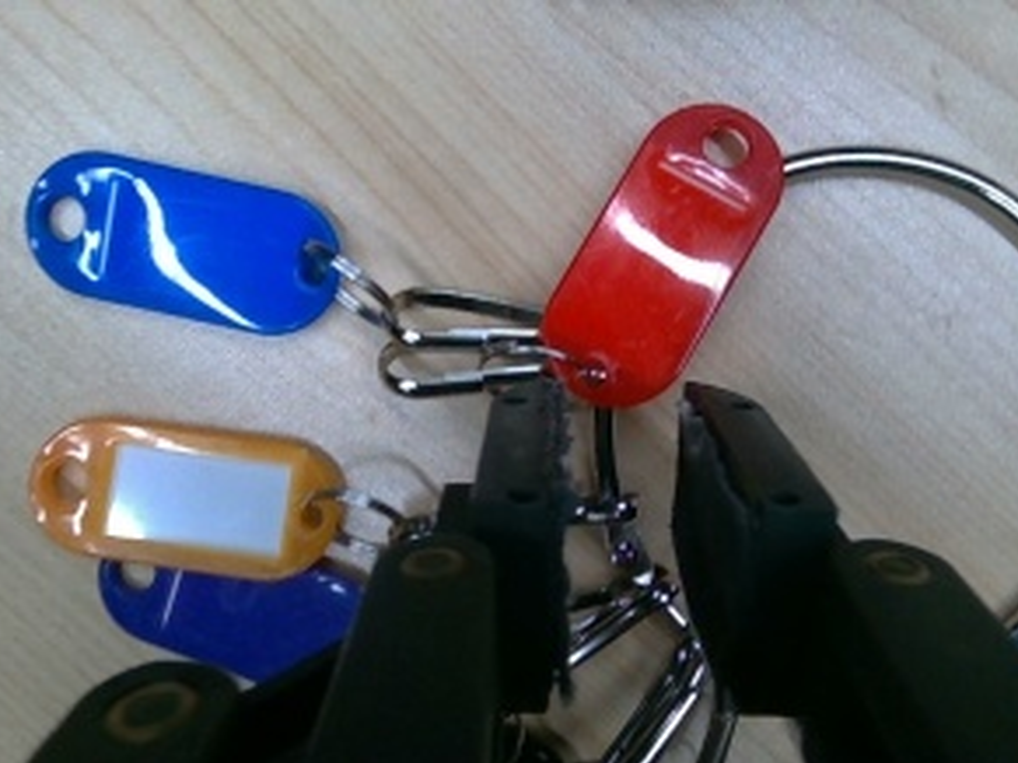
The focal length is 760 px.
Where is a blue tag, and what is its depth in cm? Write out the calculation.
Location: (169, 239)
Edge pixels: (25, 209), (333, 275)
Span in the image = sqrt((333 - 25)**2 + (275 - 209)**2) = 315 px
Physical span ~ 4.7 cm
Depth = focal length * physical span / span in the image = 760 * 4.7 / 315 = 11.3 cm
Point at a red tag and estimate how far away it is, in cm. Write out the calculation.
Location: (648, 274)
Edge pixels: (581, 393), (745, 117)
Span in the image = sqrt((745 - 581)**2 + (393 - 117)**2) = 321 px
Physical span ~ 4.6 cm
Depth = focal length * physical span / span in the image = 760 * 4.6 / 321 = 10.9 cm
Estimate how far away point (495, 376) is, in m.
0.12
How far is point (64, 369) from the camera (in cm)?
11.8
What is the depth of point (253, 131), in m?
0.11
